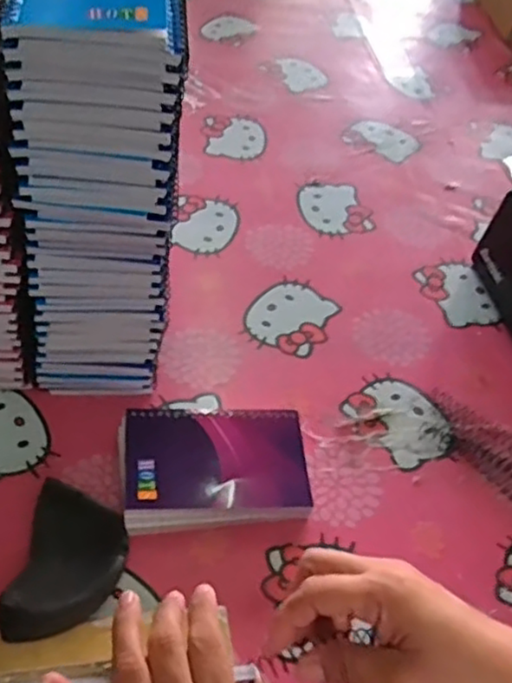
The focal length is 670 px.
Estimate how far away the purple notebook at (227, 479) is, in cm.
49.3
